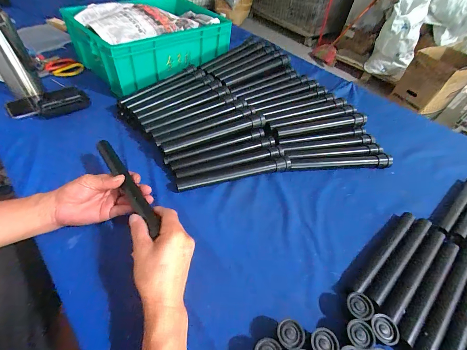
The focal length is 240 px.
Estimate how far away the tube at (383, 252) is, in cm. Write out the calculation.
Edge pixels: (411, 213), (354, 291)
Real span ≈ 16.9 cm
Span in the image = √((411 - 354)² + (291 - 213)²) = 97 px
Depth = focal length · real span / span in the image = 240 · 16.9 / 97 = 41.8 cm
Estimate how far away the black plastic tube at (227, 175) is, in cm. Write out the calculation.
Edge pixels: (176, 185), (291, 162)
Real span ≈ 25.0 cm
Span in the image = √((291 - 176)² + (185 - 162)²) = 117 px
Depth = focal length · real span / span in the image = 240 · 25.0 / 117 = 51.3 cm
